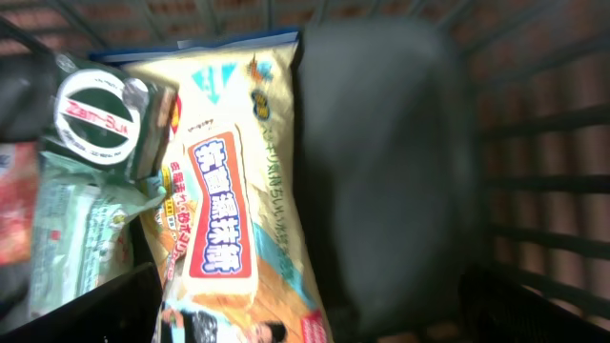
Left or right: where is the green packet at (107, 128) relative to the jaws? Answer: left
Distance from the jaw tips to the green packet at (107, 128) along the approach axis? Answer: about 10.2 cm
